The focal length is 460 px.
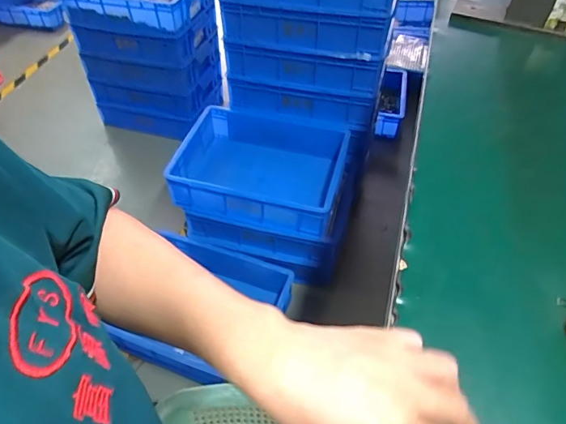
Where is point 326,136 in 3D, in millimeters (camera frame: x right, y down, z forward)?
(112, -199, 1204)

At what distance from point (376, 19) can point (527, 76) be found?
0.47m

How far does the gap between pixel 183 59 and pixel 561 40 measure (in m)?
1.03

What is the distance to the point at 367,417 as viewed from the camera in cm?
25.3

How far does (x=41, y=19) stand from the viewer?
82.68 inches

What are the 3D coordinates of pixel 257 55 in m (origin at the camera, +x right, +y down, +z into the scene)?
(-0.064, -0.390, 1.125)

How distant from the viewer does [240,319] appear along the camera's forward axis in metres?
0.29

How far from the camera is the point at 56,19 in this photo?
2.12m

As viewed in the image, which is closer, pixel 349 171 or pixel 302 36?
pixel 302 36

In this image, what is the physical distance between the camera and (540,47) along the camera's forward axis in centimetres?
63.9

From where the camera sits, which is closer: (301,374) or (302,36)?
(301,374)

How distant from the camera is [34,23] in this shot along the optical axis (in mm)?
2116

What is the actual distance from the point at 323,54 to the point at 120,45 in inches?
27.68

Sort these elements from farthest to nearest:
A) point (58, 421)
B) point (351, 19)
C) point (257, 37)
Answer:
1. point (257, 37)
2. point (351, 19)
3. point (58, 421)

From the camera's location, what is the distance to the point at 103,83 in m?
1.52

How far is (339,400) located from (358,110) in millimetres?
991

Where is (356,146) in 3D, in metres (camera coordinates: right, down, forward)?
(0.192, -0.176, 1.224)

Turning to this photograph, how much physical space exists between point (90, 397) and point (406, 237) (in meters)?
0.30

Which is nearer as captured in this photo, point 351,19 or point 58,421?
point 58,421

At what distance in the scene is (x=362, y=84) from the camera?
1.12 meters

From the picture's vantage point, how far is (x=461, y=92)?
577mm

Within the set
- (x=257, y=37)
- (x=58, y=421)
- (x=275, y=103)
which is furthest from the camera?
(x=275, y=103)

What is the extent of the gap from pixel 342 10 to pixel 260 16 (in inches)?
7.95
